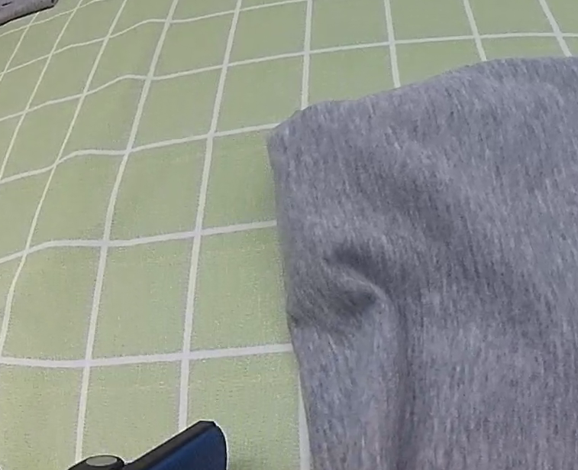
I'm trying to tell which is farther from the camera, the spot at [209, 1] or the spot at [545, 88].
The spot at [209, 1].
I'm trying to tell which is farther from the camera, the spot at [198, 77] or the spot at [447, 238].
The spot at [198, 77].
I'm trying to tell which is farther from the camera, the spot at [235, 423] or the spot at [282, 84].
The spot at [282, 84].
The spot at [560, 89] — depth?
17.8 cm.
